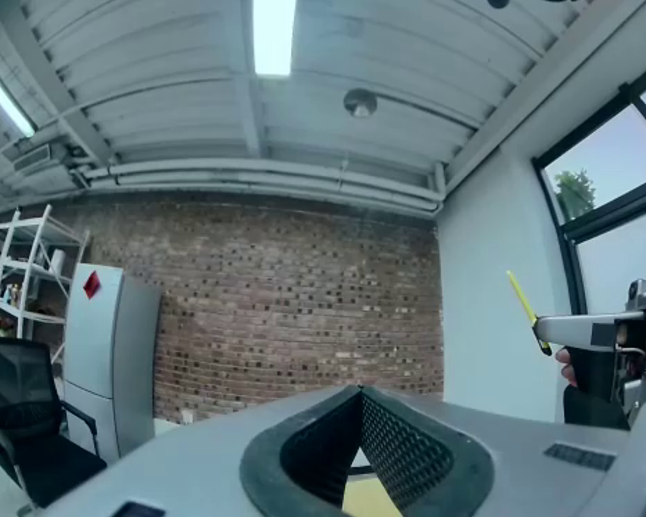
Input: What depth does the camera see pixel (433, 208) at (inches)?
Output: It's about 71.7 inches away.
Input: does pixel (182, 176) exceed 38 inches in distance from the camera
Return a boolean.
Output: True
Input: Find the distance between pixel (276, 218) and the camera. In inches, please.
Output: That's 75.7 inches.
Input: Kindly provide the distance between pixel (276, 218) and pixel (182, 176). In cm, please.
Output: ~92.3 centimetres
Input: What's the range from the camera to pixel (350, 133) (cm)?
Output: It's roughly 165.6 centimetres from the lens.
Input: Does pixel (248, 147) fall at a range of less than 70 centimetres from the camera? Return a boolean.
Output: False
